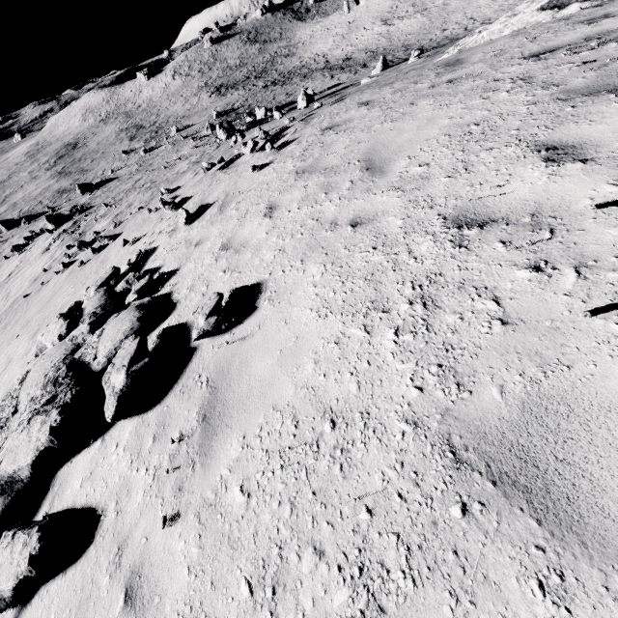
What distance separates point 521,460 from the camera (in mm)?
1643

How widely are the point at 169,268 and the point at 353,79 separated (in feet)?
120

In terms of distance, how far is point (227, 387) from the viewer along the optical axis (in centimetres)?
327

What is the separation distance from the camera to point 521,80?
4328mm

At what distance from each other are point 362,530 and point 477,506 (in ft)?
2.17

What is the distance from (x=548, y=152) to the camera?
2992 millimetres

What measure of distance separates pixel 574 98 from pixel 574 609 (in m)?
4.55

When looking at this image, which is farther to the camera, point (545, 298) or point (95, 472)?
point (95, 472)

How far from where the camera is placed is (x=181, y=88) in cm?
7725

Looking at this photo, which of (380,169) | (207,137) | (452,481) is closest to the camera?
(452,481)

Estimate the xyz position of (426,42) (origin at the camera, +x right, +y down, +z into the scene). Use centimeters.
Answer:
(1446, -3280, 3809)

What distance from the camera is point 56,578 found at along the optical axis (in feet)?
9.73

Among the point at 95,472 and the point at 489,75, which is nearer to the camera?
the point at 95,472

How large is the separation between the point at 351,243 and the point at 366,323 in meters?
1.31

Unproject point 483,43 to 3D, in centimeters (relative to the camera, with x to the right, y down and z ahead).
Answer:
(401, -610, 711)

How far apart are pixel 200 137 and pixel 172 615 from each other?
151 feet

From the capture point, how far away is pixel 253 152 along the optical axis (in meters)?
10.2

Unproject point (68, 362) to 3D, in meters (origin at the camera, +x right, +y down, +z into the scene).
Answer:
(-4.24, 0.94, 5.44)

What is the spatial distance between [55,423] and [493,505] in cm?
493

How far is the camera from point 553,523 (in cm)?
144

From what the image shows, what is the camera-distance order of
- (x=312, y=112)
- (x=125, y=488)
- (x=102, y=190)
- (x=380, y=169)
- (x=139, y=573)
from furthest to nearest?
(x=102, y=190) → (x=312, y=112) → (x=380, y=169) → (x=125, y=488) → (x=139, y=573)

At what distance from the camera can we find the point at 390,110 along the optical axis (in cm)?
609

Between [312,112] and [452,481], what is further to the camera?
[312,112]
